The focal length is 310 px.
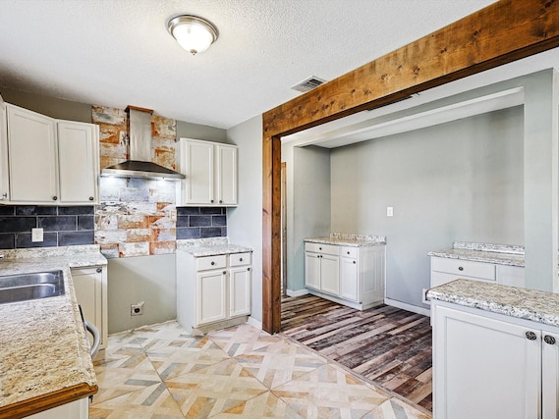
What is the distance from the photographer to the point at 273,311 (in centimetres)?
327

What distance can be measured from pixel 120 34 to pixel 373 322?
362 centimetres

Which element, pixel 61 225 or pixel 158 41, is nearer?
pixel 158 41

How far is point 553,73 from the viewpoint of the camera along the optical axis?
2196mm

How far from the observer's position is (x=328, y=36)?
6.19 feet

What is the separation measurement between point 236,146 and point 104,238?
1.77 metres

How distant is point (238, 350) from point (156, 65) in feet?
8.24

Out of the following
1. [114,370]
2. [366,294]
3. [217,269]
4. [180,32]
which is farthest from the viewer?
[366,294]

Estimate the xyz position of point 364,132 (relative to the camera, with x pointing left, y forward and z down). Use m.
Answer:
(-1.12, 4.01, -1.00)

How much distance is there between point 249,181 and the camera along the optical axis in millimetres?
3622

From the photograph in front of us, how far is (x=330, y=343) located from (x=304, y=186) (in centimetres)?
243

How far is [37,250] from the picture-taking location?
2.84 m

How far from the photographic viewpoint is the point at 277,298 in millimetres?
3305

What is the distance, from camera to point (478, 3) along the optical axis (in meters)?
1.56

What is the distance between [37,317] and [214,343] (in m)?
1.96

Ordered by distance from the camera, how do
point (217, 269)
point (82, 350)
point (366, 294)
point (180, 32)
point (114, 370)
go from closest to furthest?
point (82, 350), point (180, 32), point (114, 370), point (217, 269), point (366, 294)

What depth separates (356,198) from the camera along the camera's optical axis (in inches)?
184

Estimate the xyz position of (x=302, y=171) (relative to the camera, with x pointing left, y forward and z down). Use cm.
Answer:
(-35, 477, -59)

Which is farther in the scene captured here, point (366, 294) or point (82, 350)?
point (366, 294)

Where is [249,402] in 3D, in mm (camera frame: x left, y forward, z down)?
(208, 2112, 1327)

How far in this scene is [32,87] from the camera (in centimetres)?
268

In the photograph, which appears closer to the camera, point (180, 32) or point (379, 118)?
point (180, 32)

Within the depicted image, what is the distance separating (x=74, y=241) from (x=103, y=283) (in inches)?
27.2
